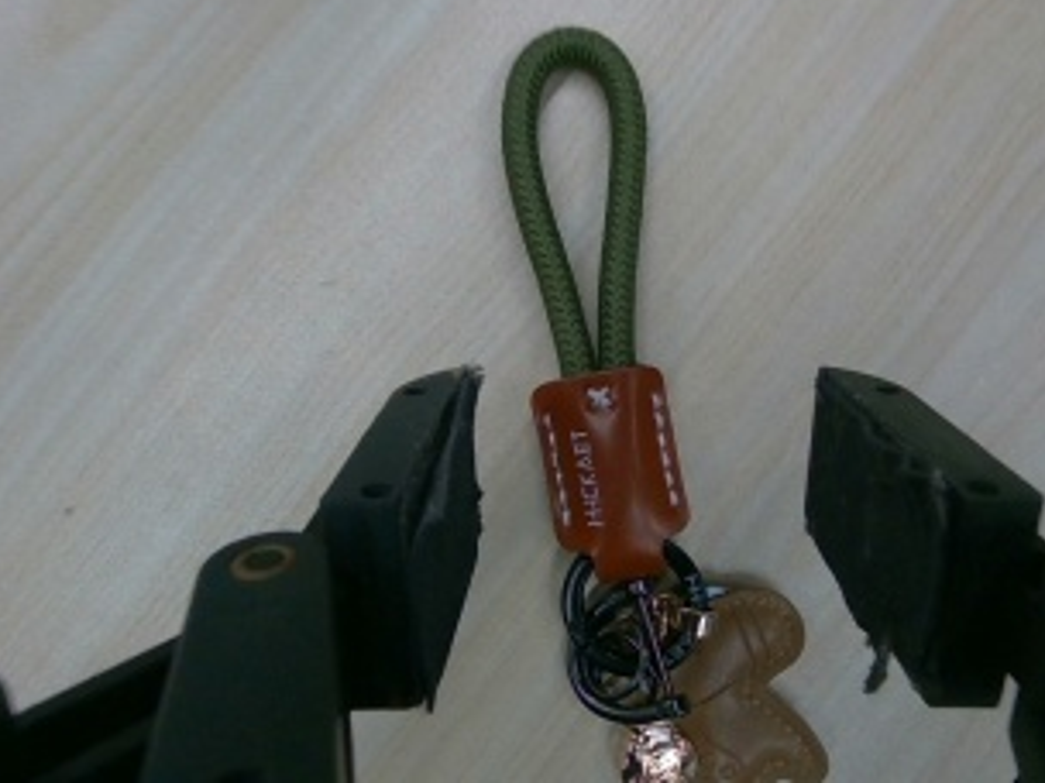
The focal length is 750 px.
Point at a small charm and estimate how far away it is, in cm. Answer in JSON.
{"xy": [658, 746], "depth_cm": 14.1}
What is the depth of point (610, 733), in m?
0.15
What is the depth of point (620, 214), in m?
0.14
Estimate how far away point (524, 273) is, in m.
0.15
